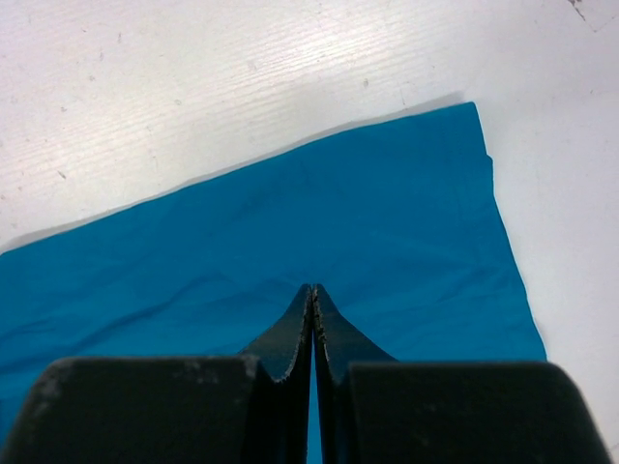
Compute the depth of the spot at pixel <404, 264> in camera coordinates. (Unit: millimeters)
260
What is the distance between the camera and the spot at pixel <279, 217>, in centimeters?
24.6
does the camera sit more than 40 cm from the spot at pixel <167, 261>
nope
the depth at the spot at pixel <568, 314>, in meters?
0.281
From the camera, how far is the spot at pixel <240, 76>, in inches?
8.7
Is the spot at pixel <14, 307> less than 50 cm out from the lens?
yep
